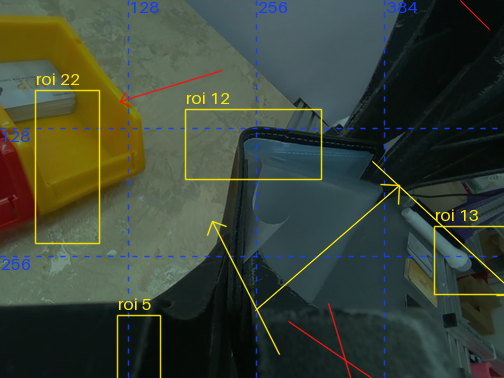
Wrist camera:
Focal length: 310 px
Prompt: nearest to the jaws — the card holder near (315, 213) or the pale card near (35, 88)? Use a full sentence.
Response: The fingertips lie closer to one of the card holder near (315, 213) and the pale card near (35, 88): the card holder.

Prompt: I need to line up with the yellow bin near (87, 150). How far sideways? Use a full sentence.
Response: The sideways correction needed to align the end effector with the yellow bin near (87, 150) is 18.9 cm left.

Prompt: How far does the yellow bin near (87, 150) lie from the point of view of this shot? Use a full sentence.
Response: The camera is separated from the yellow bin near (87, 150) by 35.6 cm.

